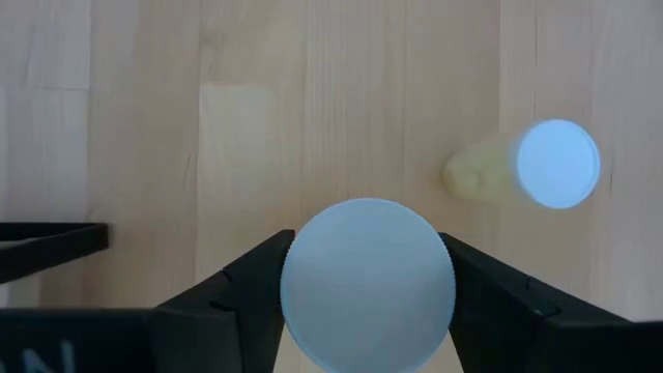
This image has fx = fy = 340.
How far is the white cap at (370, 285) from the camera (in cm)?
8.4
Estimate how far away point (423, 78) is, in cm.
15.6
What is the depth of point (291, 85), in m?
0.152
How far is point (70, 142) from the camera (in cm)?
14.5
